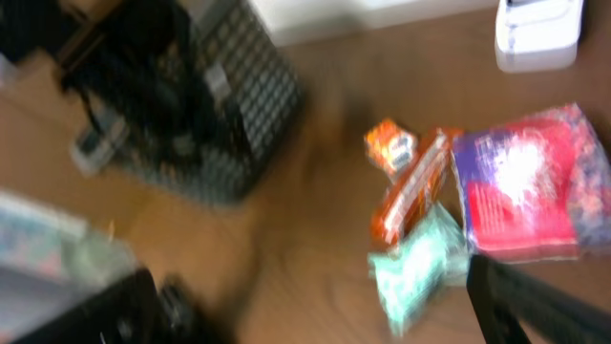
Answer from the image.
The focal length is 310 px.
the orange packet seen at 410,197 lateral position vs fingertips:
right by 13.8 centimeters
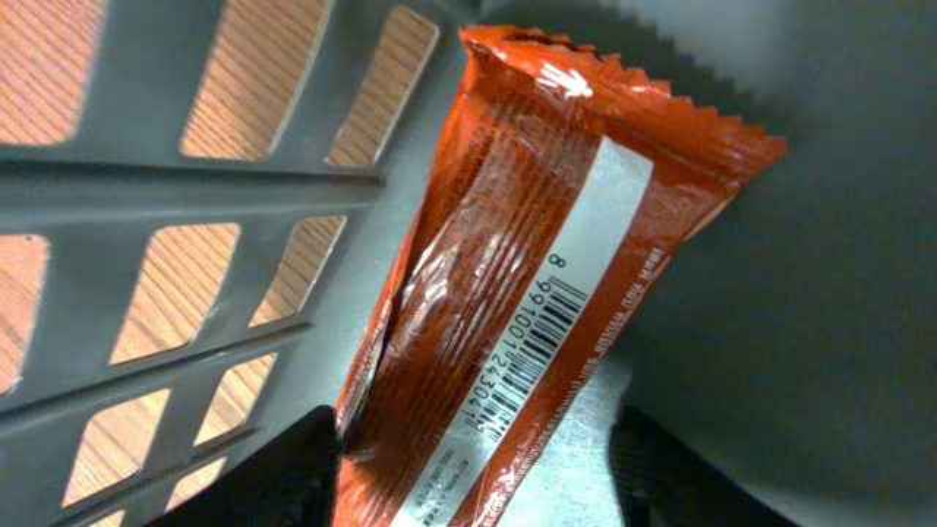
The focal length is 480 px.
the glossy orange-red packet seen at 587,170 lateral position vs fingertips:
right by 1.9 centimeters
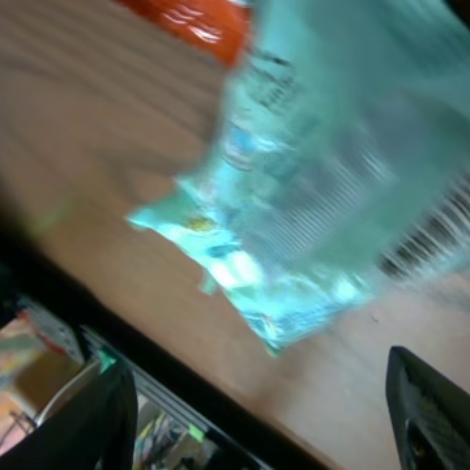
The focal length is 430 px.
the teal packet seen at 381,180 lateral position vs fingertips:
right by 2.4 centimeters
